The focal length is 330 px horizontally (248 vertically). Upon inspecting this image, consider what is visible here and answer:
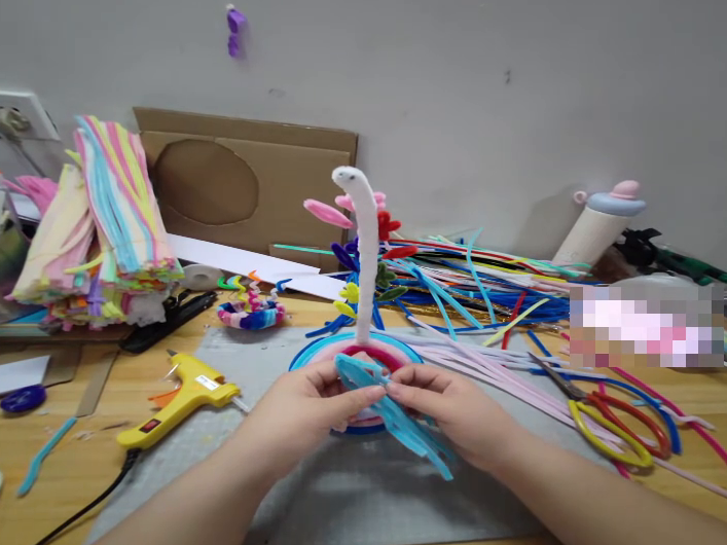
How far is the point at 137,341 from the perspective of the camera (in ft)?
1.348

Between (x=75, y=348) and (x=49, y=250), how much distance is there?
0.165 meters

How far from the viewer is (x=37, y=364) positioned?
0.387m

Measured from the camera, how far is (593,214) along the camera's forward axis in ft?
1.792

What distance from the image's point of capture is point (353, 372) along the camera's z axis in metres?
0.254

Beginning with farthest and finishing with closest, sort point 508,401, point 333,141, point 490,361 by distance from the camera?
point 333,141, point 490,361, point 508,401

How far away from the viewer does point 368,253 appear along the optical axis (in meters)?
0.297

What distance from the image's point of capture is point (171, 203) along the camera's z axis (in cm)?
54.5

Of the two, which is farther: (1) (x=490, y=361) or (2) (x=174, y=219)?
(2) (x=174, y=219)

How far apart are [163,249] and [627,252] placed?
2.399 ft

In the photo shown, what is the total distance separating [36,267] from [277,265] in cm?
28.8

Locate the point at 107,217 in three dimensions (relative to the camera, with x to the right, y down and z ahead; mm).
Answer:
(-301, -83, 407)

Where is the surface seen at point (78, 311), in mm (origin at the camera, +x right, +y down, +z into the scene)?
(-313, 59, 370)

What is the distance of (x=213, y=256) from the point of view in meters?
0.556

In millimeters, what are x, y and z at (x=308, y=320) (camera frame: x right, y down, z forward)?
(-81, 95, 478)

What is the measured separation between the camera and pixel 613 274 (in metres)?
0.587

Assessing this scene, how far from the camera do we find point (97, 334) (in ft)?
1.402

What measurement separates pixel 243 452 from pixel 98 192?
43.7 centimetres

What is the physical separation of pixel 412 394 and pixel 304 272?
370mm

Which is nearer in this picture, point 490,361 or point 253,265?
point 490,361

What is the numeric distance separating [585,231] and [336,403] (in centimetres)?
56.8

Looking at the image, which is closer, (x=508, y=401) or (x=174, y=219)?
(x=508, y=401)

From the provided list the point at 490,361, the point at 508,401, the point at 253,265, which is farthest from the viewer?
the point at 253,265
